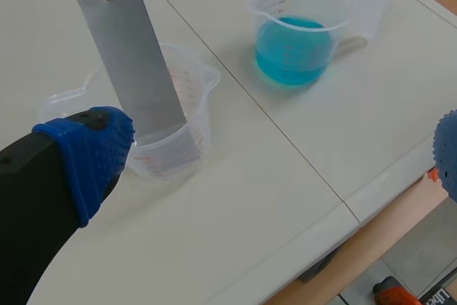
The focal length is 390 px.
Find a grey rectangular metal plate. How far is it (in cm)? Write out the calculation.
Position in the image: (119, 22)
Edges: (108, 73), (162, 53)
Size in pixels = sqrt((162 - 108)^2 + (73 - 53)^2) = 58 px
Actual size ≈ 4.2 cm
Distance from the camera = focal length * actual size / size in pixels = 390 * 4.2 / 58 = 28.2 cm
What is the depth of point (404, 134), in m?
0.361
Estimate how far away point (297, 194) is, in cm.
32.5
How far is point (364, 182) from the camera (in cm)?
33.2
